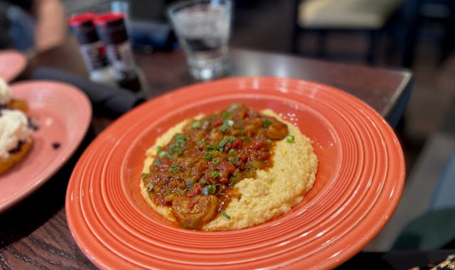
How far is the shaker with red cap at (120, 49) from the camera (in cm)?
56.4
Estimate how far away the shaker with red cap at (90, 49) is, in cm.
56.2
